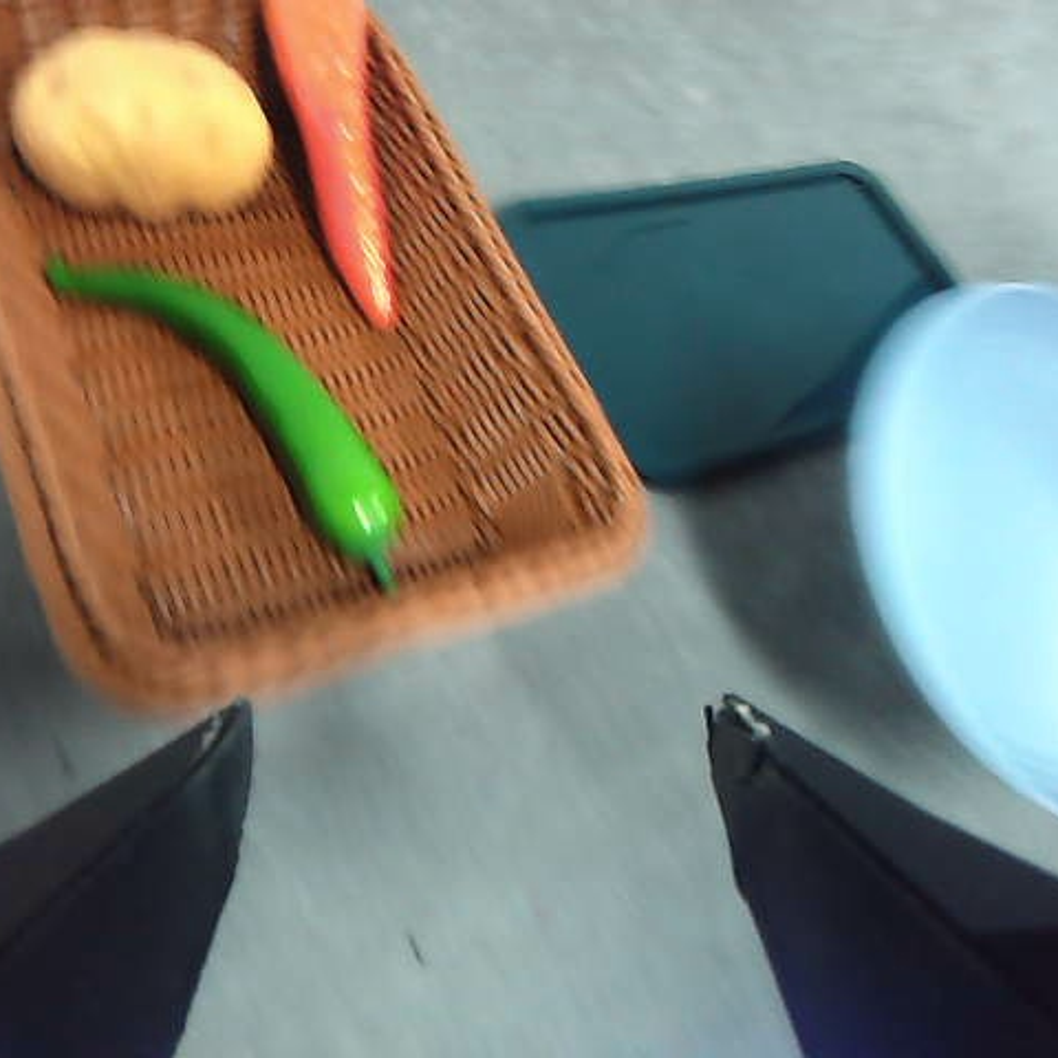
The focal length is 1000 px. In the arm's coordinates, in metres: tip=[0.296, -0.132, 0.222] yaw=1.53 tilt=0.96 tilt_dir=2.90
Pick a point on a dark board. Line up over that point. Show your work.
Dark board: at (721, 296)
Going straight down, the gripper lands at: (293, 988)
Offset right in the picture ≈ 0.182 m
Offset up in the picture ≈ 0.326 m
Picture right, in the arm's axes = (cos(yaw), sin(yaw)) = (cos(1.53), sin(1.53)) = (0.041, 0.999)
Picture up, in the arm's axes = (-sin(yaw), cos(yaw)) = (-0.999, 0.041)
Move = offset right × picture right + offset up × picture up = 0.182 × (0.041, 0.999) + 0.326 × (-0.999, 0.041) = (-0.318, 0.195) m
Target = tip + move = (0.296, -0.132) + (-0.318, 0.195) = (-0.022, 0.063) m
Distance to move = √((-0.318)² + 0.195²) = 0.373 m
Already lined up (within 0.02 m)? 0.373 ≥ 0.02, so no
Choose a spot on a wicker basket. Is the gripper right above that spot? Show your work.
Wicker basket: at (492, 386)
Going straight down, the gripper lands at: (293, 988)
Offset right in the picture ≈ 0.050 m
Offset up in the picture ≈ 0.207 m
Picture right, in the arm's axes = (cos(yaw), sin(yaw)) = (cos(1.53), sin(1.53)) = (0.041, 0.999)
Picture up, in the arm's axes = (-sin(yaw), cos(yaw)) = (-0.999, 0.041)
Move = offset right × picture right + offset up × picture up = 0.050 × (0.041, 0.999) + 0.207 × (-0.999, 0.041) = (-0.205, 0.058) m
Target = tip + move = (0.296, -0.132) + (-0.205, 0.058) = (0.091, -0.074) m
Distance to move = √((-0.205)² + 0.058²) = 0.213 m
Lined up (within 0.02 m)? 0.213 ≥ 0.02, so no
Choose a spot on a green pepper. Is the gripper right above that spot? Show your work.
Green pepper: at (281, 413)
Going straight down, the gripper lands at: (293, 988)
Offset right in the picture ≈ -0.028 m
Offset up in the picture ≈ 0.176 m
Picture right, in the arm's axes = (cos(yaw), sin(yaw)) = (cos(1.53), sin(1.53)) = (0.041, 0.999)
Picture up, in the arm's axes = (-sin(yaw), cos(yaw)) = (-0.999, 0.041)
Move = offset right × picture right + offset up × picture up = -0.028 × (0.041, 0.999) + 0.176 × (-0.999, 0.041) = (-0.177, -0.021) m
Target = tip + move = (0.296, -0.132) + (-0.177, -0.021) = (0.119, -0.153) m
Distance to move = √((-0.177)² + (-0.021)²) = 0.178 m
Lined up (within 0.02 m)? 0.178 ≥ 0.02, so no
